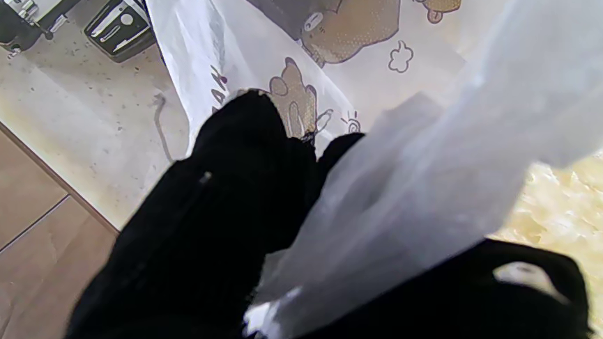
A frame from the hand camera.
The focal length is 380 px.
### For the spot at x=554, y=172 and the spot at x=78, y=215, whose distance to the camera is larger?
the spot at x=78, y=215

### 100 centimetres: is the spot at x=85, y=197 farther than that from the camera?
no

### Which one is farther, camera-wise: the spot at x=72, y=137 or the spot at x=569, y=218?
the spot at x=72, y=137

